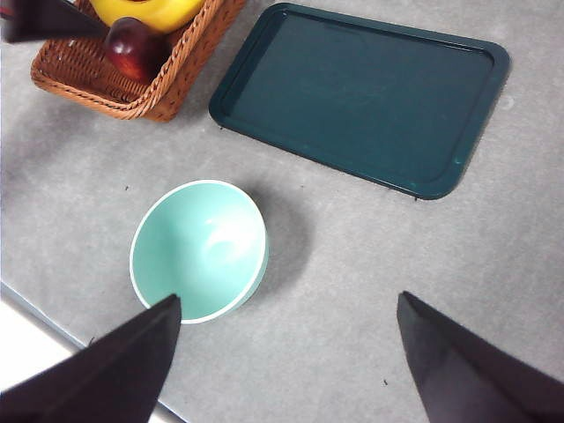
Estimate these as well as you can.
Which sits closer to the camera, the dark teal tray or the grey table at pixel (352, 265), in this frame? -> The grey table is closer to the camera.
